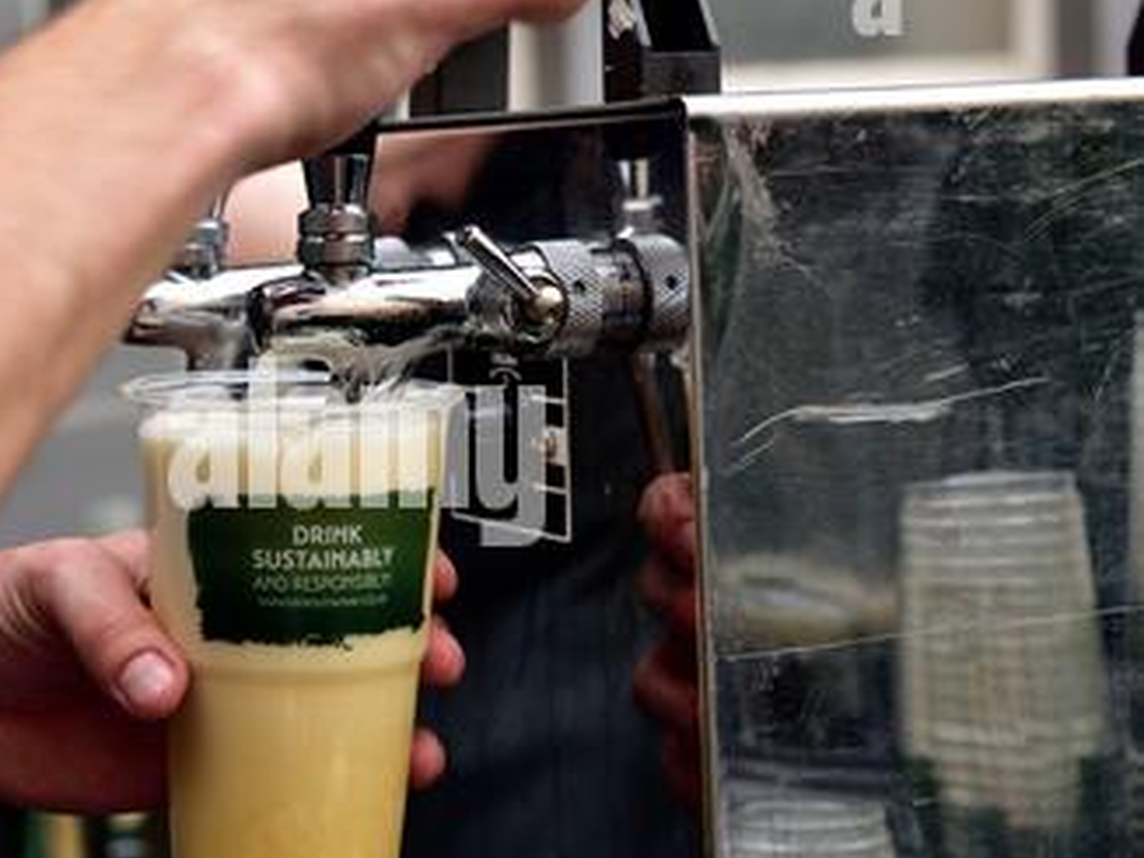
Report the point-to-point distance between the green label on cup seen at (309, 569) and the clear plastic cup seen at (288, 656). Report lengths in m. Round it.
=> 0.03 m
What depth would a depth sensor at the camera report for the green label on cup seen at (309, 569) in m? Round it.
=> 0.85 m
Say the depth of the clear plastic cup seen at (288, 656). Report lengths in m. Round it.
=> 0.87 m
